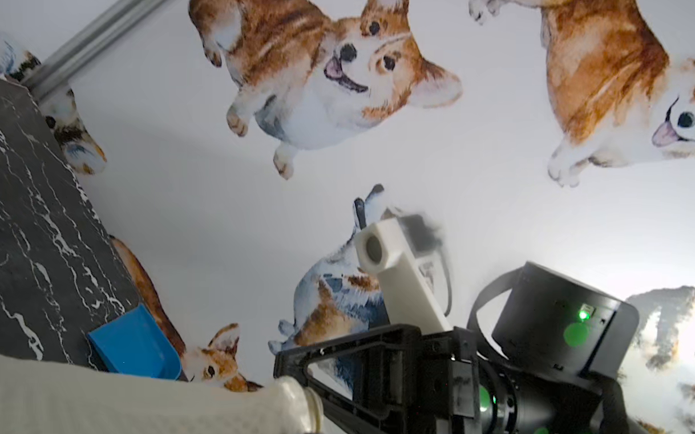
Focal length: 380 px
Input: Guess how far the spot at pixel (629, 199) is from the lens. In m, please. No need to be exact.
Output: 0.60
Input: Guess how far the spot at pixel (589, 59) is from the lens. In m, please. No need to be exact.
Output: 0.60
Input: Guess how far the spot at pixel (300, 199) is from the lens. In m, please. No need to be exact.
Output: 0.62
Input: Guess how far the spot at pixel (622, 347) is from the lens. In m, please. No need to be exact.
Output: 0.30
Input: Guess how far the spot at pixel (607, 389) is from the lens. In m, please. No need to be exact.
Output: 0.31
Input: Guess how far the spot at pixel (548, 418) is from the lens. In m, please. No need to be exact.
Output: 0.31
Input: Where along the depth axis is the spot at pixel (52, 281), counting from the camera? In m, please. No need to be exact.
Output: 0.42
